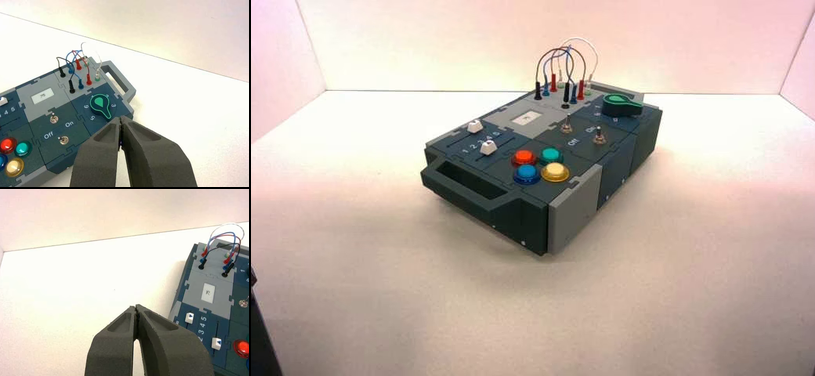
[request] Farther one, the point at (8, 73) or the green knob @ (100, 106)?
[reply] The point at (8, 73).
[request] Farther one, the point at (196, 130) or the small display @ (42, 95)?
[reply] The point at (196, 130).
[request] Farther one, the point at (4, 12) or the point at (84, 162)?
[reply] The point at (4, 12).
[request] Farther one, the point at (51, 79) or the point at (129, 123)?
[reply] The point at (51, 79).
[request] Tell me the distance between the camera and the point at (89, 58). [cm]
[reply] About 44.4 cm.
